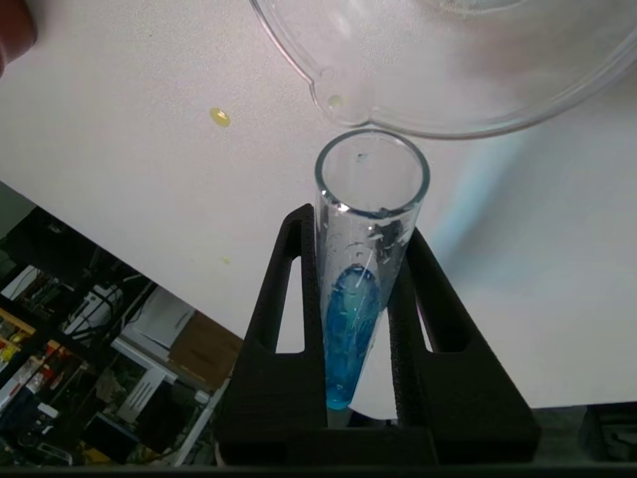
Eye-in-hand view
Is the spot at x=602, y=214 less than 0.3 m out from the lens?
yes
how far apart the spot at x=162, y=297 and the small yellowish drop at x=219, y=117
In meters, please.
2.673 m
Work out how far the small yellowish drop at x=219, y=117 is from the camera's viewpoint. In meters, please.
0.206 m
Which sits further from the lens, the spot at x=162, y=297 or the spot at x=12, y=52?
the spot at x=162, y=297
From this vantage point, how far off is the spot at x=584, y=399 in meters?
0.245 m
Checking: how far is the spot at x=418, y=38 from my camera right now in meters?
0.135 m
